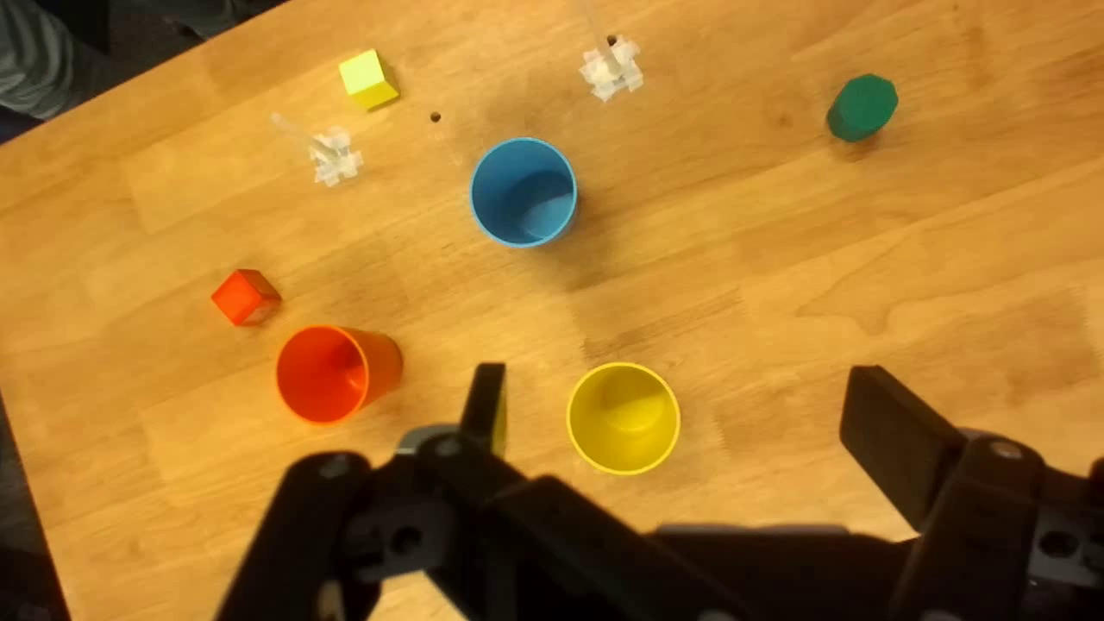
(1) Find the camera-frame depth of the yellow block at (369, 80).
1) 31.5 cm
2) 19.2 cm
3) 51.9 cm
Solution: 3)
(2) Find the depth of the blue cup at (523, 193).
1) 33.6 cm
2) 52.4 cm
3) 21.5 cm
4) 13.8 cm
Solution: 2)
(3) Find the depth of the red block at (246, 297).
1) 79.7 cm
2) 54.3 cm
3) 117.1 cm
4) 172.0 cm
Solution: 2)
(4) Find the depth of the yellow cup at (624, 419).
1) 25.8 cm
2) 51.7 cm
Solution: 2)
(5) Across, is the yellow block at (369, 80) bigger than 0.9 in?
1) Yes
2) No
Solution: 1)
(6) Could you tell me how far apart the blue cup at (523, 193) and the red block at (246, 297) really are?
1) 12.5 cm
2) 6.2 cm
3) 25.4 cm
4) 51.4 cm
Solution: 3)
